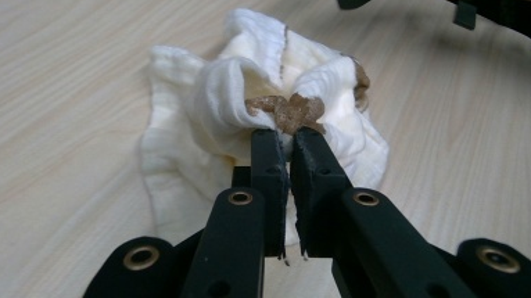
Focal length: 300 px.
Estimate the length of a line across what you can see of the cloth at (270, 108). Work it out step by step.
Actual size: about 14.0 cm
Edges: (142, 144), (368, 81)
Size in the image = sqrt((368 - 142)^2 + (144 - 81)^2) = 235 px
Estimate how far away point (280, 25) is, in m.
0.177
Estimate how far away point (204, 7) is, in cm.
25.7
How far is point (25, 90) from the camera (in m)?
0.183
